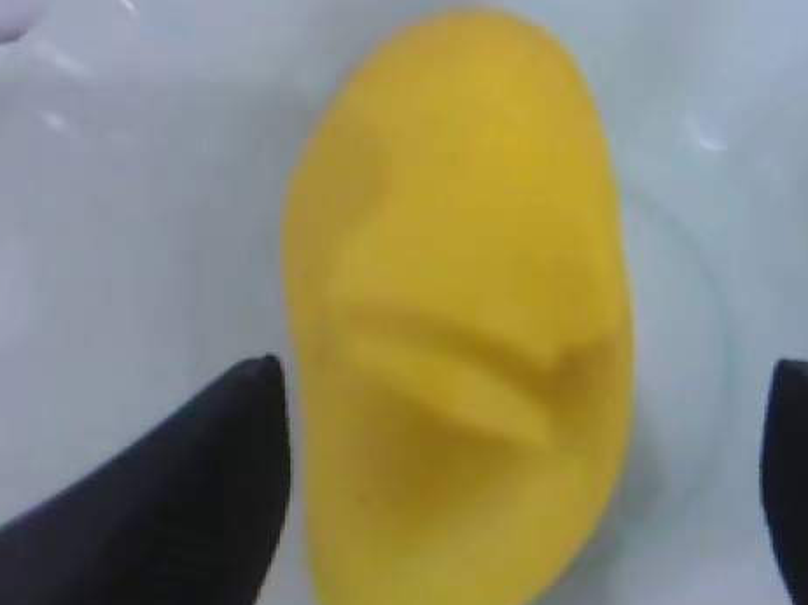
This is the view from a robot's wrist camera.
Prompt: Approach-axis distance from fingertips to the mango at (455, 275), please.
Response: Approximately 2 centimetres.

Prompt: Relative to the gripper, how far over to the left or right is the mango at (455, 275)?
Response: 1 centimetre left or so.

